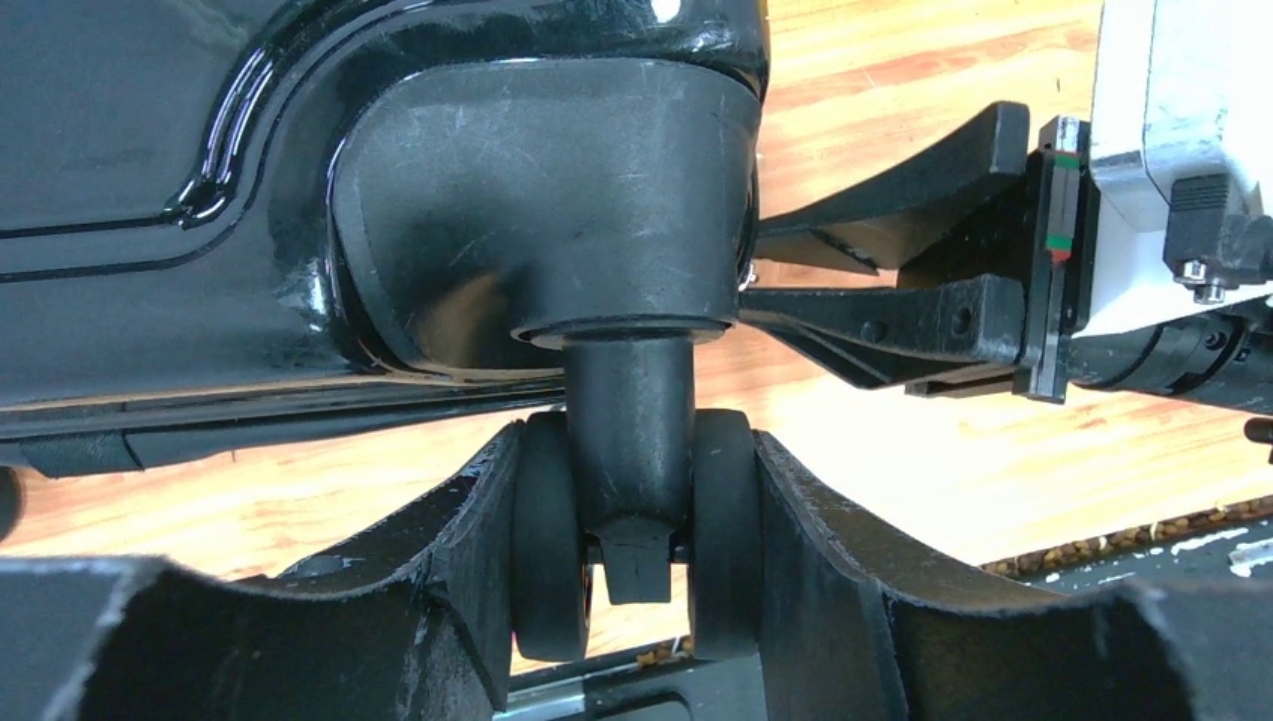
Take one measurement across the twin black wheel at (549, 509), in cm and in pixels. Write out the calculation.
True size ≈ 4.8 cm
Edges: (549, 413), (549, 661)
Size in pixels = 661 - 413 = 248 px
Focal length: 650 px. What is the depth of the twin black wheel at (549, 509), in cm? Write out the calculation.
Depth = focal length × true size / size in pixels = 650 × 4.8 / 248 = 12.6 cm
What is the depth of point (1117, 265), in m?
0.16
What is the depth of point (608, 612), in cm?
33.6
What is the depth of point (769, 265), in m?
0.34
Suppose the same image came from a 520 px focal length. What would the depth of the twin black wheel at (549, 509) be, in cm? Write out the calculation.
Depth = focal length × true size / size in pixels = 520 × 4.8 / 248 = 10.1 cm
